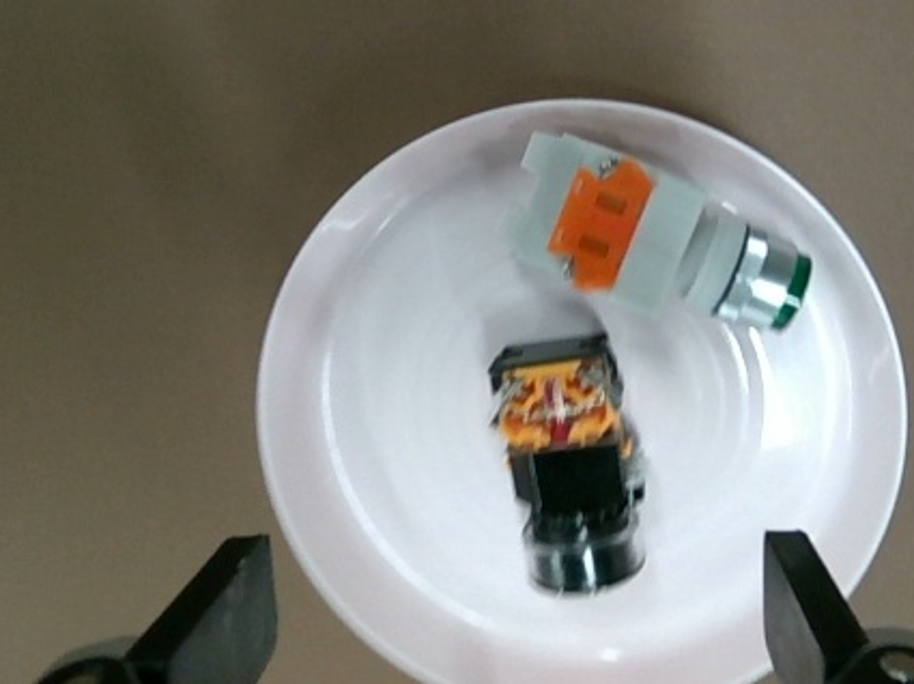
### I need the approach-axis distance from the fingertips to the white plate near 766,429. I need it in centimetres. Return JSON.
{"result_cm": 8.0}

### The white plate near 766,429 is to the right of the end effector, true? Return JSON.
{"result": true}

